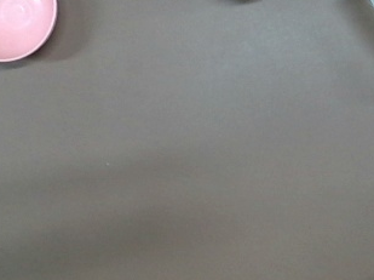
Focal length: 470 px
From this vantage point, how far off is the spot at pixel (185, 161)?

0.625 m

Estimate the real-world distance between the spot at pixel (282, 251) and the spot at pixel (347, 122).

0.193 m

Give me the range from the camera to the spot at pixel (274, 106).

0.614 m

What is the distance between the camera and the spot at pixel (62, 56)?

0.615 m

